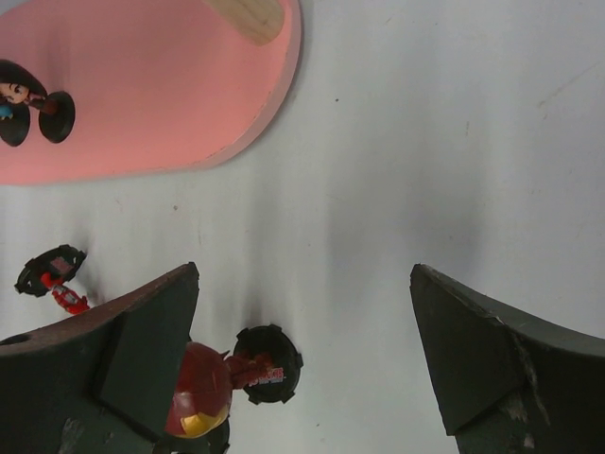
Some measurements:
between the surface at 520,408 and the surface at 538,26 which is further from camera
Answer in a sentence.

It's the surface at 538,26.

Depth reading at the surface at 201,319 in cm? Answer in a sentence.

I'd estimate 29.8 cm.

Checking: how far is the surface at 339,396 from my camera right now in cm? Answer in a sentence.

Its depth is about 24.9 cm.

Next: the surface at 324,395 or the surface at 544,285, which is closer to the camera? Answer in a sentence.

The surface at 544,285 is closest.

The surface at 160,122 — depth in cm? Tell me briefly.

Looks like 28.2 cm.

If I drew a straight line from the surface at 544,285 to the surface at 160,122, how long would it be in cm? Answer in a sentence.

That's roughly 28.0 cm.

